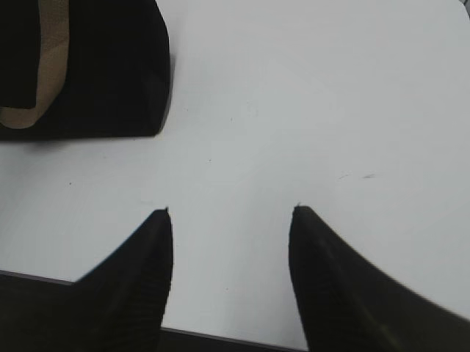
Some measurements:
The lateral correction needed for the bag near (110, 73) is to the left.
The approach-axis offset between the TCP and the bag near (110, 73) is 0.27 meters.
